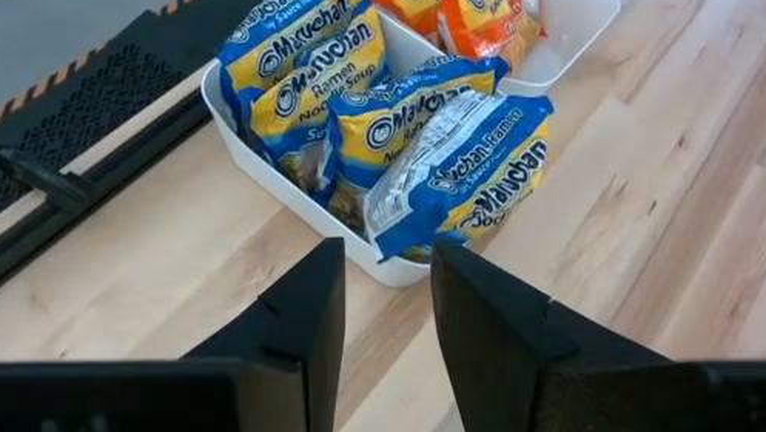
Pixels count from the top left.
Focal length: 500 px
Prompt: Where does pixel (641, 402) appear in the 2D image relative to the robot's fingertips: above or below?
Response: below

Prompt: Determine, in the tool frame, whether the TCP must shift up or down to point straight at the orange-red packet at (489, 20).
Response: up

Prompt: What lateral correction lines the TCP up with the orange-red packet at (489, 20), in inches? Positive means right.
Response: 3.9

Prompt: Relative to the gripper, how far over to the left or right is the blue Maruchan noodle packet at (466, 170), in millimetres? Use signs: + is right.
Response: 59

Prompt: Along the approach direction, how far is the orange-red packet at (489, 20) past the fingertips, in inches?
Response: 11.4

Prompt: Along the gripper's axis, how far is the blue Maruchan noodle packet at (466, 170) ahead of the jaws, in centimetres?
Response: 16.7

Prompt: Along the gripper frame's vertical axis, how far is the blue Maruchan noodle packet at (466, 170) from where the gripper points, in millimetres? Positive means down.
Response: 38

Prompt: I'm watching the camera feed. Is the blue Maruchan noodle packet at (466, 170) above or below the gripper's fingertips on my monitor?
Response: above

